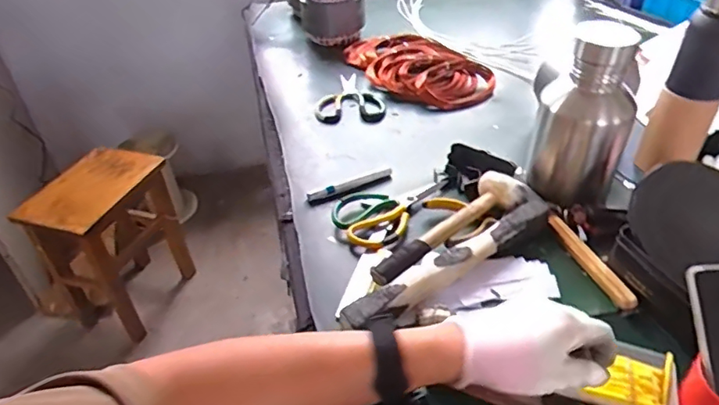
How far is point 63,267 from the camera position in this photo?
4.896ft

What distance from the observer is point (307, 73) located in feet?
3.73

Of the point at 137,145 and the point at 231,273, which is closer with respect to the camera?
the point at 231,273

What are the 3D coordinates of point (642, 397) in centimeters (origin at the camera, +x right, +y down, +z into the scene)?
(27.5, 19.0, 50.1)

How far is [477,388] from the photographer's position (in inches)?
19.39

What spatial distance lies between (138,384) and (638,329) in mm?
537

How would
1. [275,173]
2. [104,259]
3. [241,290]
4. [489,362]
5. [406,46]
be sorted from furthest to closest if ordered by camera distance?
[241,290] → [104,259] → [406,46] → [275,173] → [489,362]

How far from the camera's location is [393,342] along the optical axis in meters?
0.42

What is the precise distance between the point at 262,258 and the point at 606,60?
50.09 inches

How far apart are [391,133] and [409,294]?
1.330 feet

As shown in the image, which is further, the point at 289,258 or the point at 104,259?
the point at 104,259

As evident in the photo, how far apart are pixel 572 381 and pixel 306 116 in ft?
2.26

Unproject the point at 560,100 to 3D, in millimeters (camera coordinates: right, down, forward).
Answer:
(277, -140, 706)

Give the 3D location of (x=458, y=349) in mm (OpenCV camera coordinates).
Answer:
(79, 117, 412)

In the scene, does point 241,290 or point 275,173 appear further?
point 241,290

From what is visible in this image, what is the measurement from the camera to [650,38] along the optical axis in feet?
3.45

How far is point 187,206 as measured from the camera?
2.04 m

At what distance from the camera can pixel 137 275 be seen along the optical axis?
5.720 feet

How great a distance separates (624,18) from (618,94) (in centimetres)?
85.2

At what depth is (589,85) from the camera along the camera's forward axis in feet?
2.19

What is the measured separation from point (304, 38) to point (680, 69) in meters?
0.82

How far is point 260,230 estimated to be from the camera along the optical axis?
1873 mm

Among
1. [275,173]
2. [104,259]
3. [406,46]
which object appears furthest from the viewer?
[104,259]
